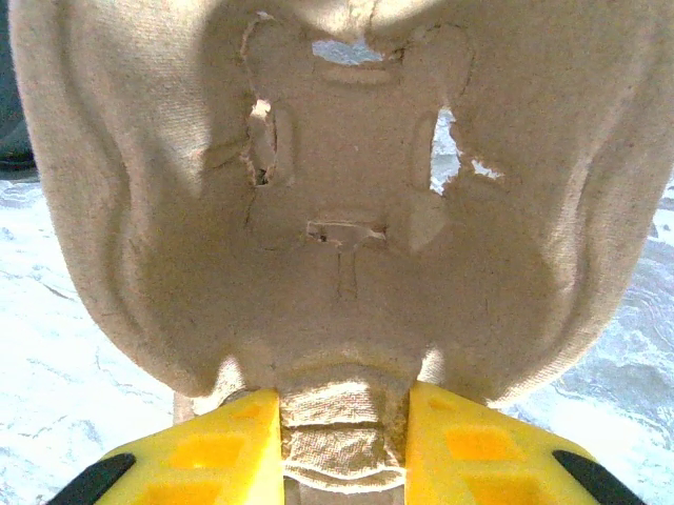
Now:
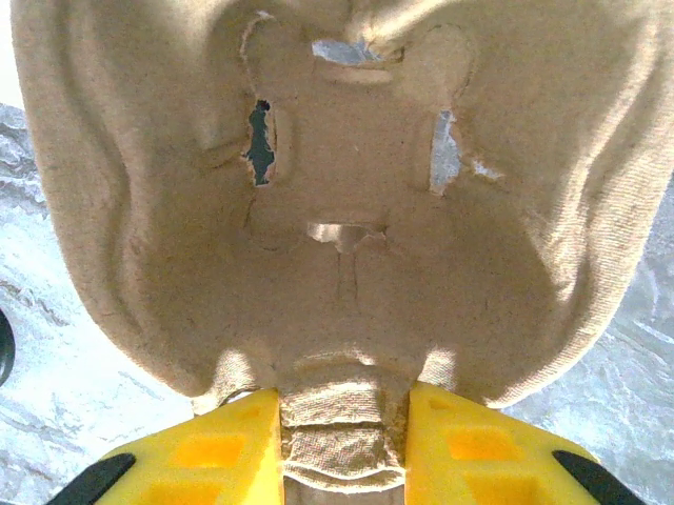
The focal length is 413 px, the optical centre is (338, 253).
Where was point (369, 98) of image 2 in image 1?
moved
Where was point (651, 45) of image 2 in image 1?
moved
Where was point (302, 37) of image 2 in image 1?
moved
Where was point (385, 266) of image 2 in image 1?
moved
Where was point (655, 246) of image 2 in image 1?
hidden
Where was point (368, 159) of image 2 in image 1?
moved
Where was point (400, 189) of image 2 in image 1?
moved
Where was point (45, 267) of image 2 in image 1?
out of view
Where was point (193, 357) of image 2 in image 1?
moved
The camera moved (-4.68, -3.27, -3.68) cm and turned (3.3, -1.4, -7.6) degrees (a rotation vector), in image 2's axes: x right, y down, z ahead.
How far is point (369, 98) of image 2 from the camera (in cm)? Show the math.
Same point in image 1: it moved, so can't triangulate
Estimated depth ≈ 9.7 cm
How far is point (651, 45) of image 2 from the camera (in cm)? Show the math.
Same point in image 1: it moved, so can't triangulate
Estimated depth ≈ 6.2 cm
